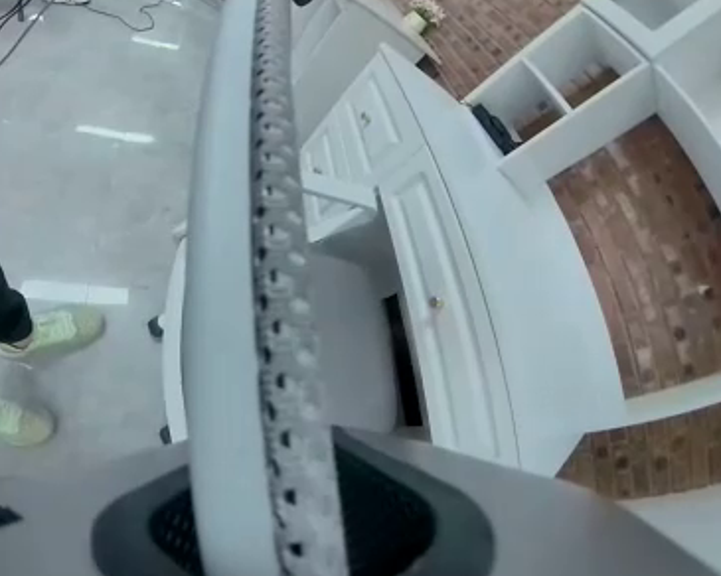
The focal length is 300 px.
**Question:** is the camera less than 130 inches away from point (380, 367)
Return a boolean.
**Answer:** true

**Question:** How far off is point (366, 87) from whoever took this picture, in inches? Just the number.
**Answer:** 27.3

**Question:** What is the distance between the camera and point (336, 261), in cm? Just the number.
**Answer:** 101.0

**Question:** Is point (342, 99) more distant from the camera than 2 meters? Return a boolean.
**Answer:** false

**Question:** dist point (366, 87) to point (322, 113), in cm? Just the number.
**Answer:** 84.6

